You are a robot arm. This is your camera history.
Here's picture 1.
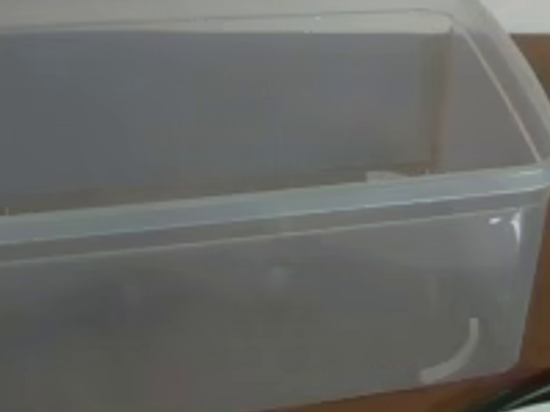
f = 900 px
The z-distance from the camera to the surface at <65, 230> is 28 cm.
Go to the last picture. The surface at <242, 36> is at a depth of 43 cm.
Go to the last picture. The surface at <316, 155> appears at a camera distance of 46 cm.
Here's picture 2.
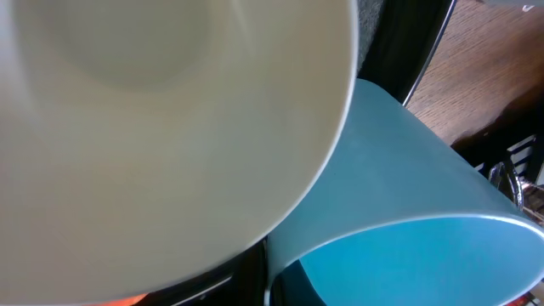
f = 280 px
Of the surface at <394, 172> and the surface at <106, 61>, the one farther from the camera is the surface at <106, 61>.
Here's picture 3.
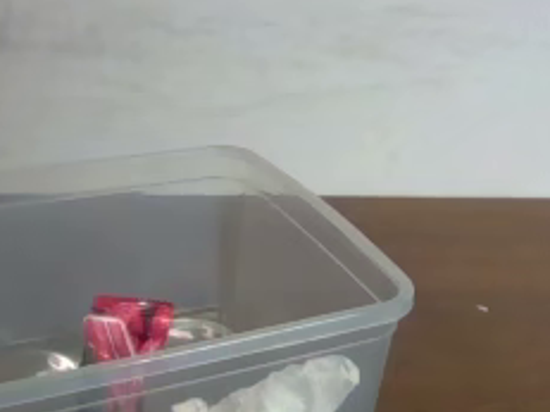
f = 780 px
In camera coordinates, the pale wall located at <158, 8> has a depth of 56 cm.
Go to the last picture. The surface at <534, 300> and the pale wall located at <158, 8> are 32 cm apart.
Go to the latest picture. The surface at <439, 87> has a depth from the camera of 60 cm.
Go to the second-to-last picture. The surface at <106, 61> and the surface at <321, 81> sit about 9 cm from each other.
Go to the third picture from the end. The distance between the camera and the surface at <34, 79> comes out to 44 cm.
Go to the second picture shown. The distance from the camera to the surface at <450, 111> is 19 cm.
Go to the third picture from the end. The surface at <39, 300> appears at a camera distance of 30 cm.
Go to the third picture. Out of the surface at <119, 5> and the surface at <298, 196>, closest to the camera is the surface at <298, 196>.
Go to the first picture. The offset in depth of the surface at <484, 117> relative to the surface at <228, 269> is 6 cm.
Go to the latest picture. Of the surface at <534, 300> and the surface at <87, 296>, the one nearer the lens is the surface at <87, 296>.
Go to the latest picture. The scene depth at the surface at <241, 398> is 28 cm.
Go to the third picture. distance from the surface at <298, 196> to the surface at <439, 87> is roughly 27 cm
